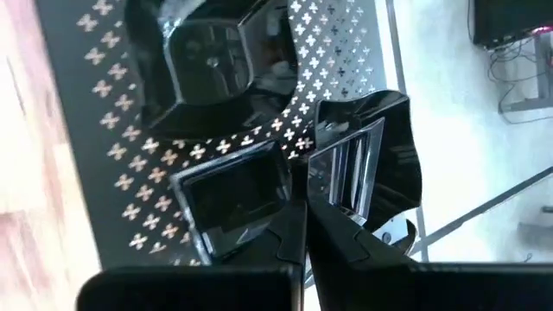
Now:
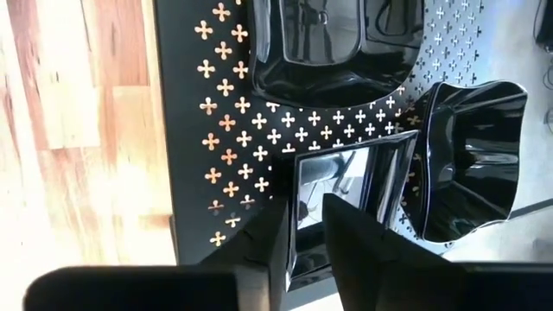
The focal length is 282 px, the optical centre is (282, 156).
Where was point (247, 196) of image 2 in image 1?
[169, 225]
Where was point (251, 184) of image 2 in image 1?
[171, 214]
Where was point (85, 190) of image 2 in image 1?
[33, 250]
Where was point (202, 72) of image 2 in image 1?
[106, 124]
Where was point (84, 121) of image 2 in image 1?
[26, 183]
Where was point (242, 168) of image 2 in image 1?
[159, 200]
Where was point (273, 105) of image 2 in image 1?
[180, 142]
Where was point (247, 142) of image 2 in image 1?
[161, 178]
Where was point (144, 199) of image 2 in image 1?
hidden
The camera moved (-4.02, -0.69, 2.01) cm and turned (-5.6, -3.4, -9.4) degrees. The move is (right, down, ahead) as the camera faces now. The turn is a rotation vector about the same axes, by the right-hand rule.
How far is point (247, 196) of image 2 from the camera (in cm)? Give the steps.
Match in image 1: (169, 225)
Lens distortion: small
With the camera's turn undone = (169, 225) rotated by (5.6, 3.4, 9.4) degrees = (182, 178)
Disparity in x = 182 − 247 = -65 px
Pixels from centre = 182 − 282 = -100 px
Depth = (focal length × move right − pixels from centre × move ahead) ÷ disparity = (282 × (-4.02) − (-100) × 2.01) ÷ (-65) = (-1133.64 − (-201)) ÷ (-65) = -932.64 ÷ (-65) = 14.3 cm
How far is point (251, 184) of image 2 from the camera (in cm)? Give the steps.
Match in image 1: (171, 214)
Lens distortion: small
With the camera's turn undone = (171, 214) rotated by (5.6, 3.4, 9.4) degrees = (186, 168)
Disparity in x = 186 − 251 = -65 px
Pixels from centre = 186 − 282 = -96 px
Depth = (focal length × move right − pixels from centre × move ahead) ÷ disparity = (282 × (-4.02) − (-96) × 2.01) ÷ (-65) = (-1133.64 − (-192.96)) ÷ (-65) = -940.68 ÷ (-65) = 14.5 cm
